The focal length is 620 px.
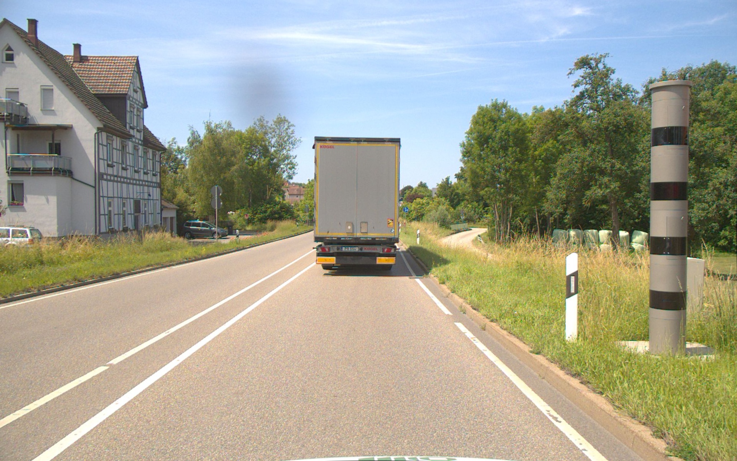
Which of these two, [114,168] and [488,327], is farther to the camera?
[114,168]

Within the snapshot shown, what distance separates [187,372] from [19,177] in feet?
125

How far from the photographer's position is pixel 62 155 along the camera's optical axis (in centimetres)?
4045

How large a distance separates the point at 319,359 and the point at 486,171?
49361mm

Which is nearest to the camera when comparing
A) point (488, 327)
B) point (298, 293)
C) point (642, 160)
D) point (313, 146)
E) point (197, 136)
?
point (488, 327)

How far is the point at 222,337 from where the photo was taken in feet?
27.2

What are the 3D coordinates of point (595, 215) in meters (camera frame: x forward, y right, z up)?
(65.70, 23.41, 1.14)

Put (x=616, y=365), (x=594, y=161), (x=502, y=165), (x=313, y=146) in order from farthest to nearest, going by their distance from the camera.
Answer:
(x=502, y=165) > (x=594, y=161) > (x=313, y=146) > (x=616, y=365)

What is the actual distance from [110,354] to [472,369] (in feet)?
13.8

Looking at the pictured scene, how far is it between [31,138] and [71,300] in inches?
1322

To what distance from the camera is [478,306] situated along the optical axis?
1067 centimetres

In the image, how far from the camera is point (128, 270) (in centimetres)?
1777

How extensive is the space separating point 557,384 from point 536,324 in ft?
7.39

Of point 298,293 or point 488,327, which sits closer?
point 488,327

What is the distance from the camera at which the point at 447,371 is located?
21.5 feet

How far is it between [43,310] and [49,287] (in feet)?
9.21

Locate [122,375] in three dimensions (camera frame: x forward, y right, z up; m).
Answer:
(6.34, -2.58, -1.45)

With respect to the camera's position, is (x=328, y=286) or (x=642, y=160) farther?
(x=642, y=160)

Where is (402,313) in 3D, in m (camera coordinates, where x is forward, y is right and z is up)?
(10.94, 0.50, -1.46)

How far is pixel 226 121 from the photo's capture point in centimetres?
7762

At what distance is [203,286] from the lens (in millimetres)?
15082

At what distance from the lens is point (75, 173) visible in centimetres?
4108

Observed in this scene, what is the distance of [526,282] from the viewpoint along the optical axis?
12.9 metres
